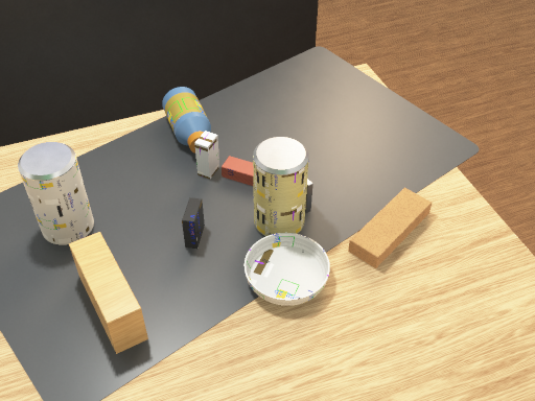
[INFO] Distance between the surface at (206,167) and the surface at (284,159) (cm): 17.2
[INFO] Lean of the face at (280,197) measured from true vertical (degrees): 0
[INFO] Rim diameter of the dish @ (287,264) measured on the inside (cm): 9.8
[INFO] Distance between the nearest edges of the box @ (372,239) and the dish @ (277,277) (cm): 3.7
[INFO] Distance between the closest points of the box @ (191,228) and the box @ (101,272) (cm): 9.3
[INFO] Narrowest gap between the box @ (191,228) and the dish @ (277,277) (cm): 6.8
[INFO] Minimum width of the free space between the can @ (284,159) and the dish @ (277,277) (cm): 0.6
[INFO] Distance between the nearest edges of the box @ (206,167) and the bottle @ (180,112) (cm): 1.1
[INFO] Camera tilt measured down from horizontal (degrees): 46
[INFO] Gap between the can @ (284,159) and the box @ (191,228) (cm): 6.4
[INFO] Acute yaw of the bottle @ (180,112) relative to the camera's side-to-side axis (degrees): 69
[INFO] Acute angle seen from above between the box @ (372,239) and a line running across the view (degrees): 49
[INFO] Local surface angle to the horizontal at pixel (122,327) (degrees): 90
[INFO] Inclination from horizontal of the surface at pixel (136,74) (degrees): 90
